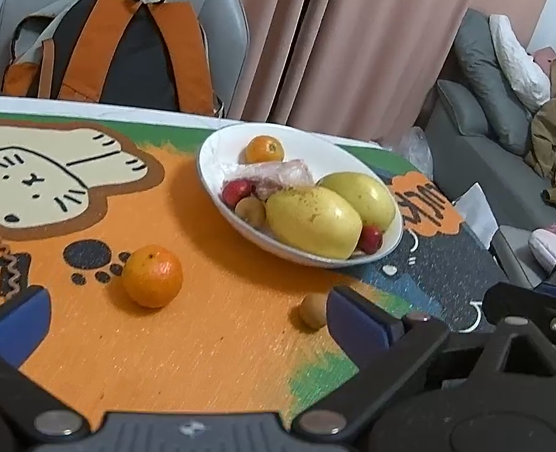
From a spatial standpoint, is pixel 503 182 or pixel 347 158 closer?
pixel 347 158

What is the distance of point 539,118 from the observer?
1833 mm

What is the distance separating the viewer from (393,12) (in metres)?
1.673

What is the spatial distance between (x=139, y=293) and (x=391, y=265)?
255 millimetres

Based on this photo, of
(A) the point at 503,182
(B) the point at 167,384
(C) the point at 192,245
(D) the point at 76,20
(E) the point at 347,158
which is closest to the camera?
(B) the point at 167,384

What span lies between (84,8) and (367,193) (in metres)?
0.595

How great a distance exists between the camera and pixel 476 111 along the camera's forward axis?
6.375 feet

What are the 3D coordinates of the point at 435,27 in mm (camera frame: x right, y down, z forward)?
(749, -863, 1824)

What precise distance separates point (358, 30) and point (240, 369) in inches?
65.56

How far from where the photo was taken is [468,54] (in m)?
1.948

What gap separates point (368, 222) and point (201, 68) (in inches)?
18.33

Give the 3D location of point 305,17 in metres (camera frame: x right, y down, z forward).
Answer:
(0.131, -0.788, 1.605)

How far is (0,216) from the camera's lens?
12.01 inches

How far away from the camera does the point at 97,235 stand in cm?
33.2

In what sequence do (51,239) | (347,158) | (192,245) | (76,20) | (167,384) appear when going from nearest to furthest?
(167,384), (51,239), (192,245), (347,158), (76,20)

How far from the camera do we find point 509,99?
188.5 cm

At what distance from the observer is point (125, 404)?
0.793ft

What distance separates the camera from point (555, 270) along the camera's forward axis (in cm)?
102.1

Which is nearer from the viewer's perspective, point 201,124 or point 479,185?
point 201,124

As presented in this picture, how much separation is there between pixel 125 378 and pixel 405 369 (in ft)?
0.720

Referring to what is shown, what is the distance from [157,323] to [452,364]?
9.35 inches

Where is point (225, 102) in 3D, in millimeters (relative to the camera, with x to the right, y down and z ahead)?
(-95, -230, 815)

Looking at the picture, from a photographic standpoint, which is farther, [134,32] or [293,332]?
[134,32]
